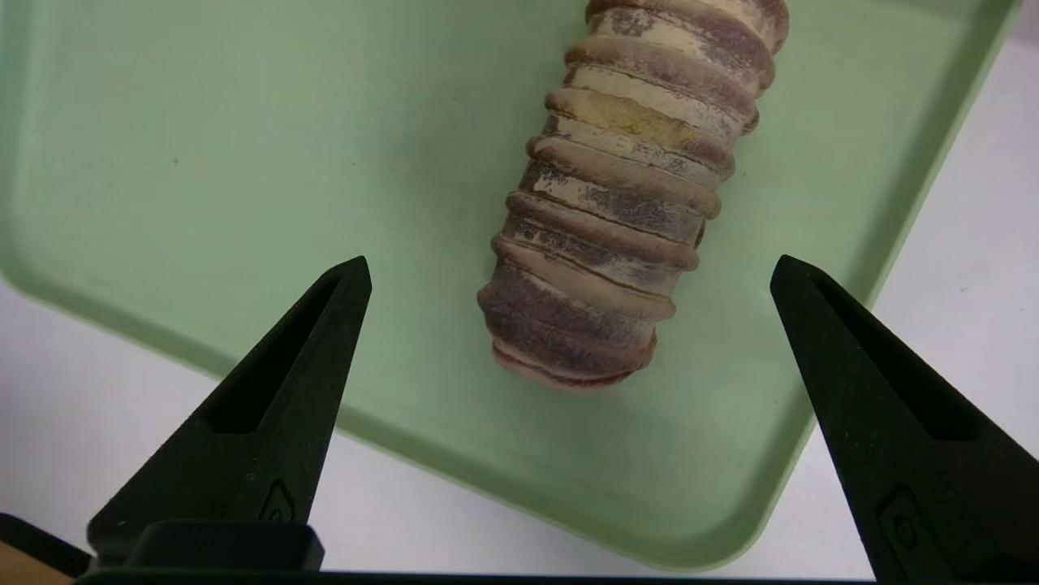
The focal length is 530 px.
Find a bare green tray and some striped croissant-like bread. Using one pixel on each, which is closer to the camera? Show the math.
Bare green tray: pixel (250, 140), depth ~ 23.0 cm
Striped croissant-like bread: pixel (611, 204), depth ~ 16.2 cm
Compare the depths: 16.2 < 23.0
Closer: striped croissant-like bread
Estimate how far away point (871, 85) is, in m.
0.180
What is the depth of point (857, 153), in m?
0.184
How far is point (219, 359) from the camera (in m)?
0.249
